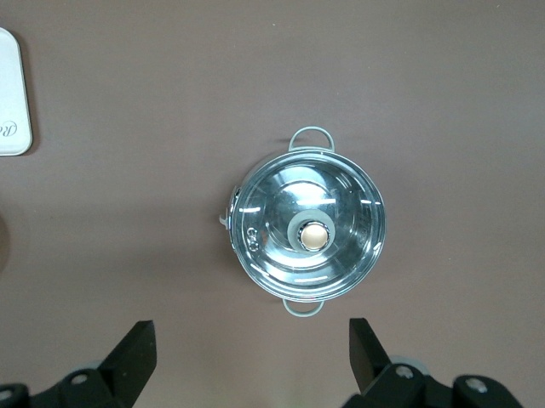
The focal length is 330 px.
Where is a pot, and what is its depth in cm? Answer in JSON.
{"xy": [309, 234], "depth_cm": 49.1}
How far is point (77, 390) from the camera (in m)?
0.098
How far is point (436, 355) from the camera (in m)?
0.693
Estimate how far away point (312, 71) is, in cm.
62.0
